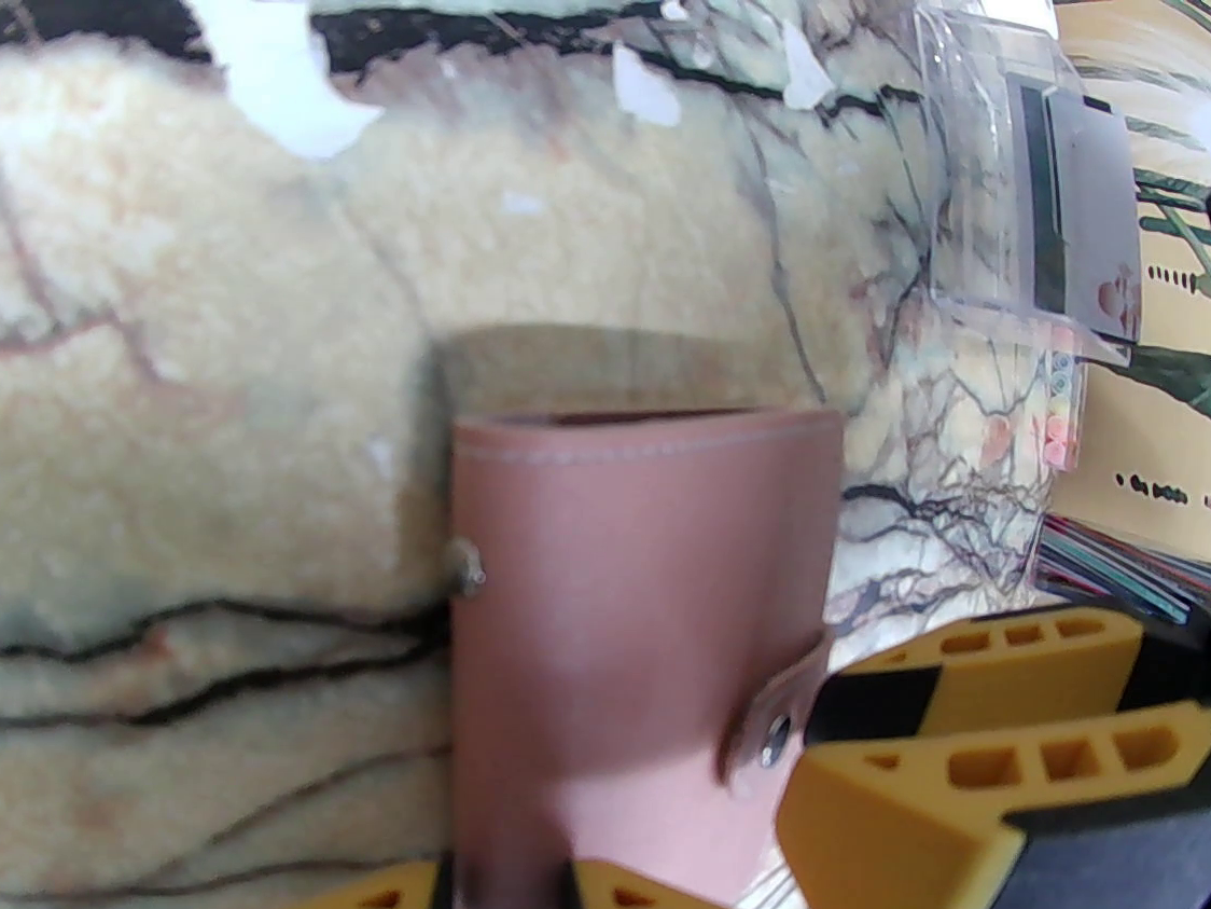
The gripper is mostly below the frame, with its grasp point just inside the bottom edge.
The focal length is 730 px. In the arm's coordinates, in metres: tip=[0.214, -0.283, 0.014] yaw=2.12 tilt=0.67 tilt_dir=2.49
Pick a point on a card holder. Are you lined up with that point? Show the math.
Card holder: at (638, 605)
Going straight down, the gripper lands at: (469, 863)
Gap right in the image ≈ 0.015 m
Gap up in the image ≈ 0.039 m
Image right, in the arm's axes = (cos(yaw), sin(yaw)) = (cos(2.12), sin(2.12)) = (-0.522, 0.853)
Image up, in the arm's axes = (-sin(yaw), cos(yaw)) = (-0.853, -0.522)
Move = gap right × image right + gap up × image up = 0.015 × (-0.522, 0.853) + 0.039 × (-0.853, -0.522) = (-0.041, -0.008) m
Goal = tip + move = (0.214, -0.283) + (-0.041, -0.008) = (0.173, -0.291) m
Distance to move = √((-0.041)² + (-0.008)²) = 0.042 m
Lined up (within 0.02 m)? 0.042 ≥ 0.02, so no
